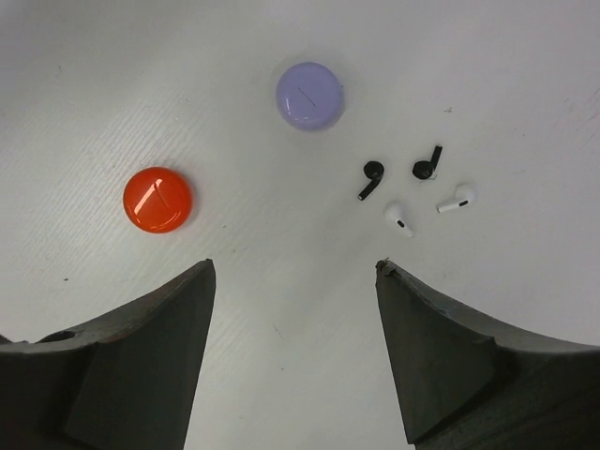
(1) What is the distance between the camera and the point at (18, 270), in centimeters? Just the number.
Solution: 27.5
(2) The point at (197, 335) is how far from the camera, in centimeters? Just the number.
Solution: 12.2
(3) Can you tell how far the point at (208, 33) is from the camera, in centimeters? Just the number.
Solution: 27.2
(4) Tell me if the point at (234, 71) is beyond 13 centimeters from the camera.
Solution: Yes
